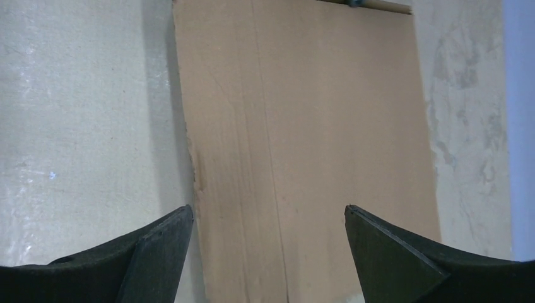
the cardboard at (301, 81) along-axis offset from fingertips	0.114 meters
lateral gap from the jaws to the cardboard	Right 0.026 meters
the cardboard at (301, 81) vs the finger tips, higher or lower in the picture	Higher
